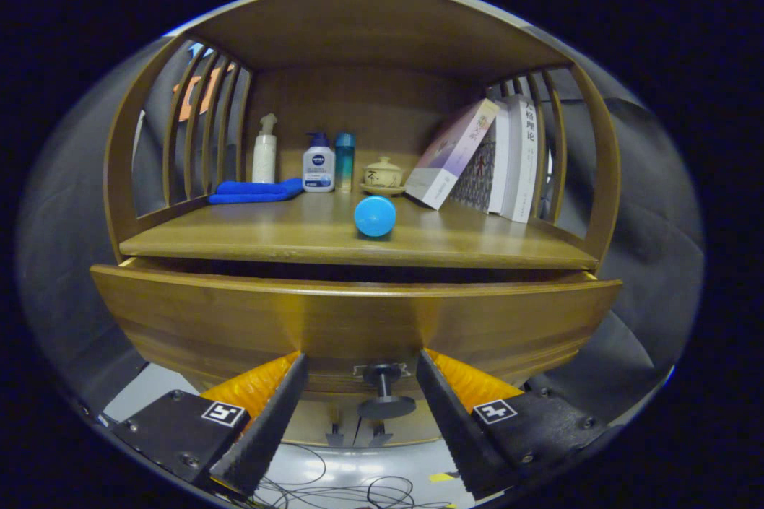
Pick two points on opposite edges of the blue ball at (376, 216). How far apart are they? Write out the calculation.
Real size: about 3.0 cm
Opposite edges: (354, 216), (396, 216)
Size in pixels = 396 - 354 = 42 px
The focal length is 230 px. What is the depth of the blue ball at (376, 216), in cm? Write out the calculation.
Depth = focal length * real size / size in pixels = 230 * 3.0 / 42 = 16.4 cm
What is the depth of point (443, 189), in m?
0.297
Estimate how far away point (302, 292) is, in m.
0.117
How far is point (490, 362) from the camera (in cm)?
15.0
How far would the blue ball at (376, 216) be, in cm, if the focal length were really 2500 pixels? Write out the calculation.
Depth = focal length * real size / size in pixels = 2500 * 3.0 / 42 = 178.6 cm
